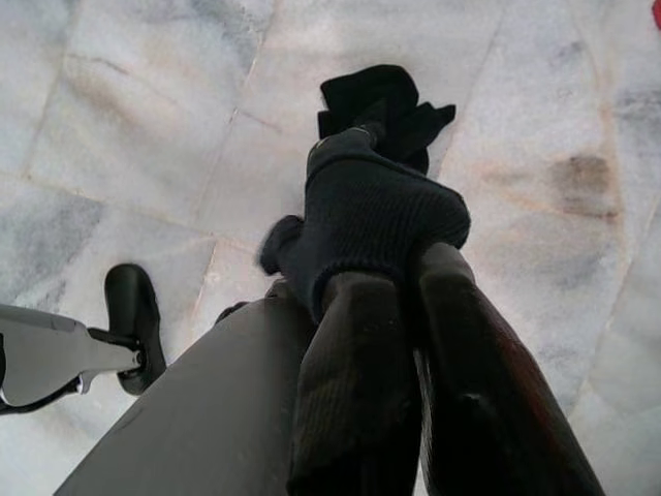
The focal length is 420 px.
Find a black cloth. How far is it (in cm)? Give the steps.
Location: (382, 90)
Edges: (321, 89), (440, 130)
Span in pixels = sqrt((440 - 321)^2 + (130 - 89)^2) = 126 px
Real span: about 18.1 cm
Distance = focal length * real span / span in pixels = 420 * 18.1 / 126 = 60.3 cm
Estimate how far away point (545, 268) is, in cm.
61.9
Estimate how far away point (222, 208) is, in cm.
61.4
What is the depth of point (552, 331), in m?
0.625
